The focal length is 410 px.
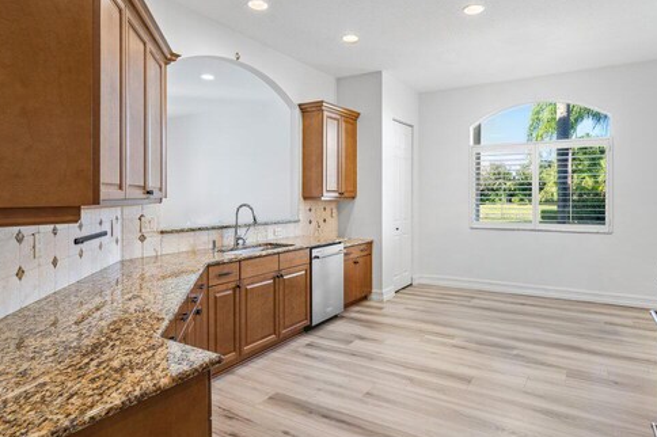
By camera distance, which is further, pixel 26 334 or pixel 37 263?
pixel 37 263

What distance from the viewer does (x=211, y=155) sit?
5769 mm

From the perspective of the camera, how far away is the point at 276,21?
3.68 m

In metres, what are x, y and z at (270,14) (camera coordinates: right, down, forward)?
(-0.50, -1.81, 3.54)

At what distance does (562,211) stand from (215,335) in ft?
14.9

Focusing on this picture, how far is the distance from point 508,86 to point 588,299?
3.02 metres

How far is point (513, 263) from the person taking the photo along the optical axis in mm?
5503

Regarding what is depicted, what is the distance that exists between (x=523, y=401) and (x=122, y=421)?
8.24 ft

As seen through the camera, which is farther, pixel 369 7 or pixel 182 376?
pixel 369 7

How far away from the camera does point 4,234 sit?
1.80m

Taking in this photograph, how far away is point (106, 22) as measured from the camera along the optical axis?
190 cm

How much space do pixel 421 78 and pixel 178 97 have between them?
328cm

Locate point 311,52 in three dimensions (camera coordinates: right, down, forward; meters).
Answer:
(-0.18, -1.87, 4.50)

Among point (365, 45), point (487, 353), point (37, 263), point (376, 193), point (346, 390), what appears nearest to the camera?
point (37, 263)

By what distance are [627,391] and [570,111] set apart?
3679mm

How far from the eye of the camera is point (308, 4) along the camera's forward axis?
3.35 metres

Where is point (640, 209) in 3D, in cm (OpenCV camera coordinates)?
(379, -11, 465)

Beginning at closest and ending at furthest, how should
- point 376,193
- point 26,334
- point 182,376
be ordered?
1. point 182,376
2. point 26,334
3. point 376,193

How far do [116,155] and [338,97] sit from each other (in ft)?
12.9

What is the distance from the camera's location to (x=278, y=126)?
17.2 feet

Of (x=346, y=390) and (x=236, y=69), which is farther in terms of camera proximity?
(x=236, y=69)

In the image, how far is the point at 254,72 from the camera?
14.0 feet

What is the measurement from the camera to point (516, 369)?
3151 millimetres
